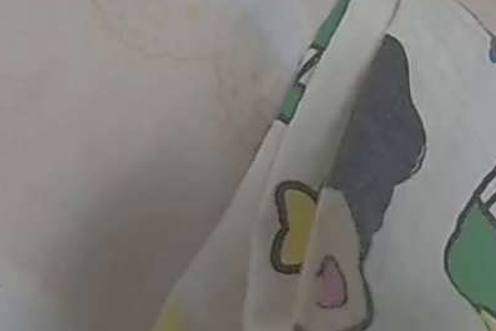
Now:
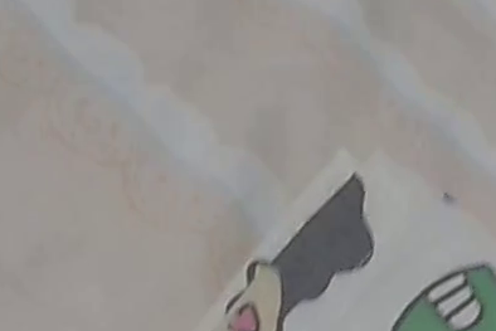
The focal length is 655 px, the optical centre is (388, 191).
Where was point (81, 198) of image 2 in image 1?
[35, 20]
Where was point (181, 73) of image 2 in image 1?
out of view
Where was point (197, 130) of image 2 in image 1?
out of view
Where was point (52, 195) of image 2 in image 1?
out of view
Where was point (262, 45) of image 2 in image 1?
out of view
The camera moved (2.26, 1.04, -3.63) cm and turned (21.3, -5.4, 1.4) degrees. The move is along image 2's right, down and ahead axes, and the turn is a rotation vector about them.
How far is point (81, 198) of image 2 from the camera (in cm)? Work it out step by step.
Same point in image 1: (35, 20)
Lens distortion: too large to triangulate
Depth by eye ≈ 14.6 cm
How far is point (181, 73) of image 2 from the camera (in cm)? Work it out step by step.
Same point in image 1: out of view, so can't triangulate
Depth by eye ≈ 17.9 cm
